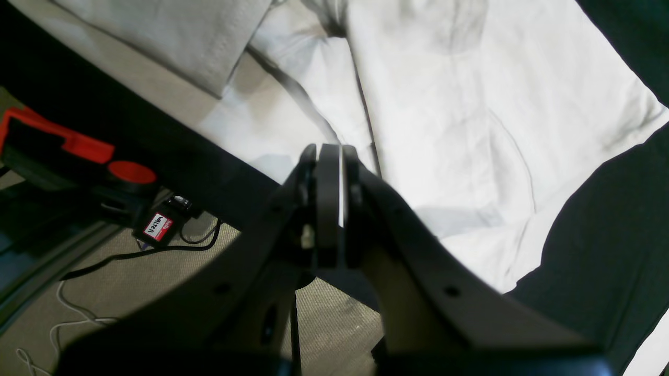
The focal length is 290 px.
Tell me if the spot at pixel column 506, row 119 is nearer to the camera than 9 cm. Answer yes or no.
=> No.
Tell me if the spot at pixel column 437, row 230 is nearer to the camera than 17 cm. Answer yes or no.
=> No.
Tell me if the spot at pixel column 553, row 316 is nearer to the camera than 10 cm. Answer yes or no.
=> No.
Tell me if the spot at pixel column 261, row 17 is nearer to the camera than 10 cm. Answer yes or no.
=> No.
